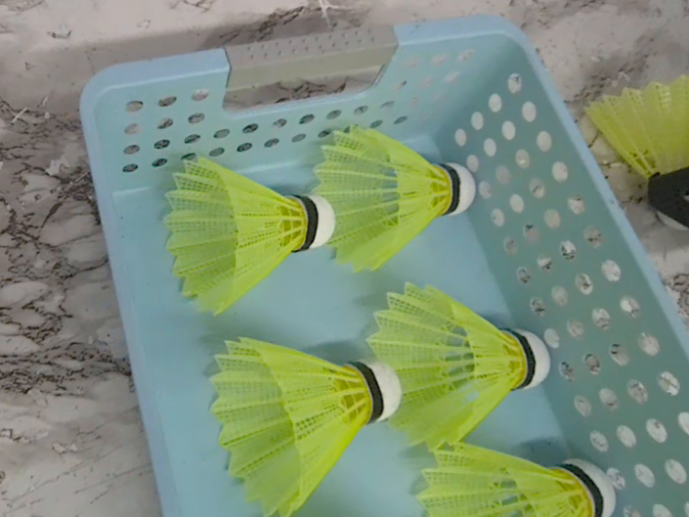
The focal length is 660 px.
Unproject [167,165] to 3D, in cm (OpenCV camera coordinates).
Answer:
(-8.7, -4.2, 31.0)

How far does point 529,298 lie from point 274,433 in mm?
155

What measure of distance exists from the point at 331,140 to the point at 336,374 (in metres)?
0.118

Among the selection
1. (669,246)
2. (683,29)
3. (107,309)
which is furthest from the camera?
(683,29)

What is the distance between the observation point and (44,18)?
0.332m

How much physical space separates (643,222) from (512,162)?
111 millimetres

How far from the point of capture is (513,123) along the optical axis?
349 mm

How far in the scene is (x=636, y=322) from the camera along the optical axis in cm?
31.4

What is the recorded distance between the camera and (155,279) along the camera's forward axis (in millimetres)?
306

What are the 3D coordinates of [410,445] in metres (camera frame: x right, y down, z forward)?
(0.025, 0.077, 0.324)

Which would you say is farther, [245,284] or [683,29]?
[683,29]

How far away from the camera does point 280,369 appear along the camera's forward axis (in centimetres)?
26.9

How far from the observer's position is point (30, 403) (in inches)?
10.67

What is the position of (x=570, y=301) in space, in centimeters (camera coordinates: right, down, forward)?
(9.8, 1.6, 34.2)

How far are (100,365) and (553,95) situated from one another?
0.780 feet

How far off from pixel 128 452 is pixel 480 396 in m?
0.153

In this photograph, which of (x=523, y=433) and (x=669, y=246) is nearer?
(x=523, y=433)

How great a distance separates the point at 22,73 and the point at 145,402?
201mm

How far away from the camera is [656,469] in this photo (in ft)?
1.049

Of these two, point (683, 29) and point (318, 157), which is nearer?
point (318, 157)

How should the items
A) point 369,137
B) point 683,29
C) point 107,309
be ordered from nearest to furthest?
point 107,309, point 369,137, point 683,29

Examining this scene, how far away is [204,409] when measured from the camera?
0.296 metres

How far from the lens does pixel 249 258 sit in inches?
11.45
